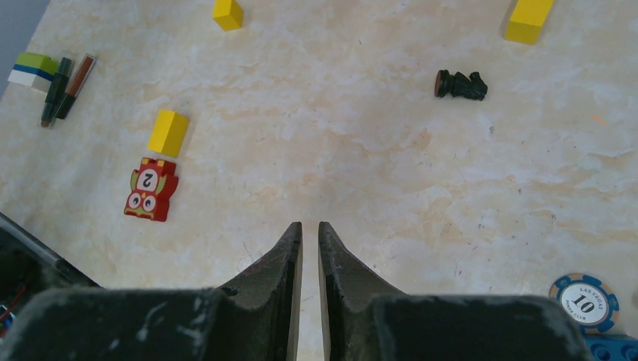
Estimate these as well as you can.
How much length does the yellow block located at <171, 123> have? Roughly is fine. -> roughly 0.05m
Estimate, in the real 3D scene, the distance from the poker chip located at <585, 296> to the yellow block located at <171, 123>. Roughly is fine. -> roughly 0.41m
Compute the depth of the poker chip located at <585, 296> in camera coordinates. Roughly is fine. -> roughly 0.23m
